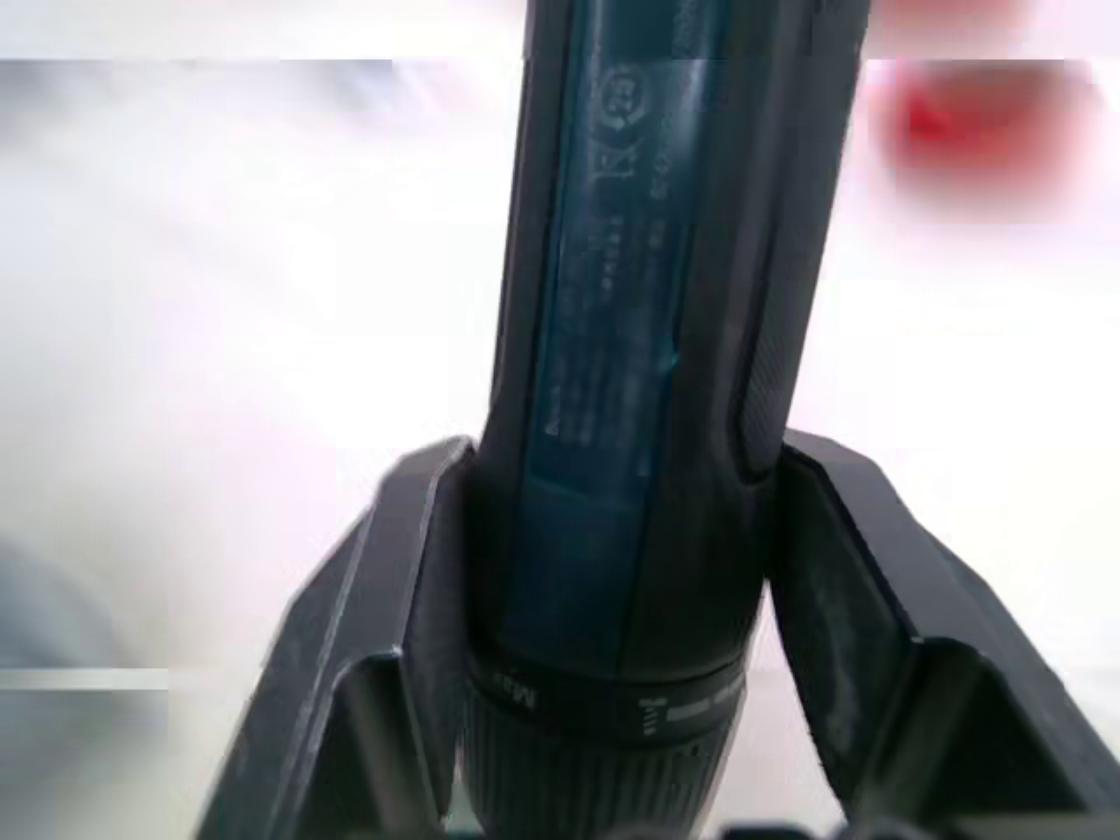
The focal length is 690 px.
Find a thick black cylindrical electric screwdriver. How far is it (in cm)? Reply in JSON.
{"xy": [683, 132], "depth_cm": 6.3}
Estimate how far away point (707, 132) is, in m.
0.063
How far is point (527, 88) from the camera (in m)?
0.070
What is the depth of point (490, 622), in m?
0.081
